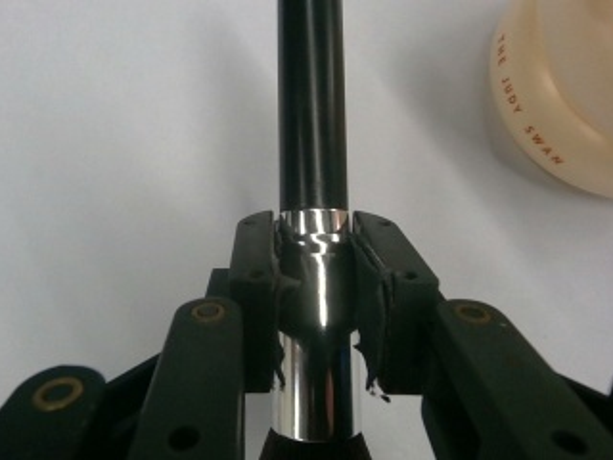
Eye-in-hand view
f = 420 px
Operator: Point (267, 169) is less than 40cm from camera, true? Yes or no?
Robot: yes
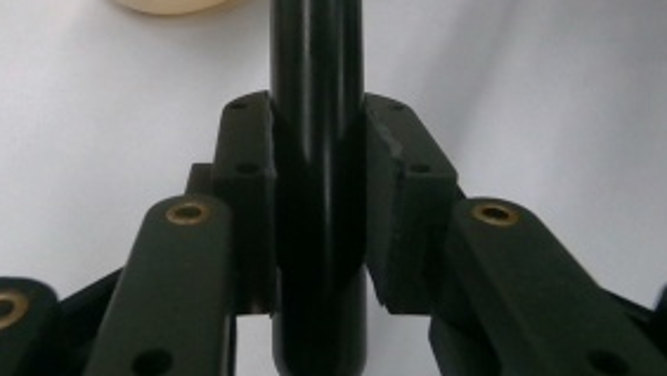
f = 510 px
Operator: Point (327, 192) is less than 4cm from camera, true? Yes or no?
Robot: no
